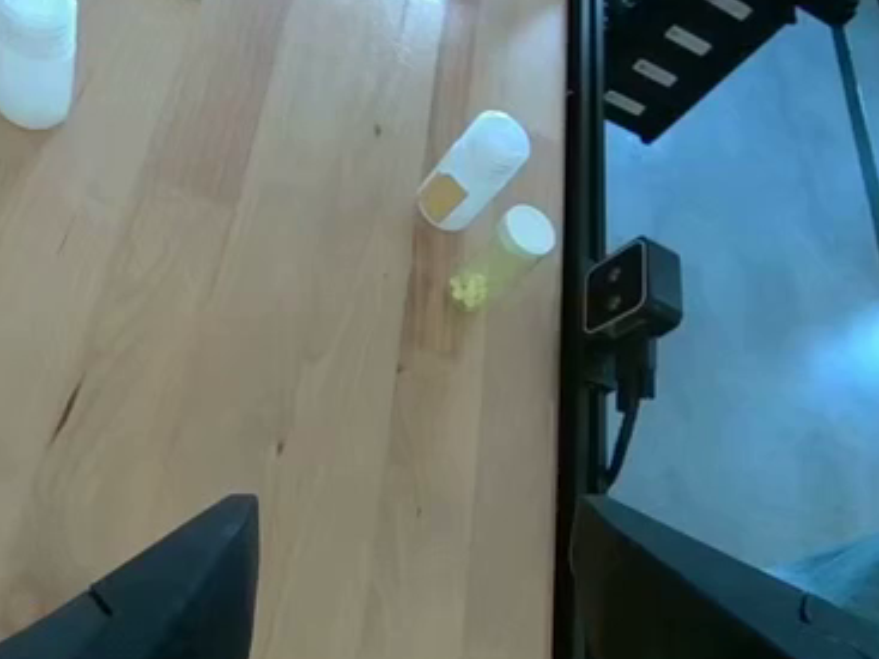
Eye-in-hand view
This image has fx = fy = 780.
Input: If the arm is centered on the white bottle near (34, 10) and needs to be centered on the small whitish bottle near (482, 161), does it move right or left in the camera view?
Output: Right
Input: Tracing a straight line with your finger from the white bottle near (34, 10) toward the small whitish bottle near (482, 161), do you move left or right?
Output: Right
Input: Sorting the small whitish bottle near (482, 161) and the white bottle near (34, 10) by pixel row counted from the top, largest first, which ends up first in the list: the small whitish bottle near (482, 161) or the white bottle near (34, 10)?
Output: The small whitish bottle
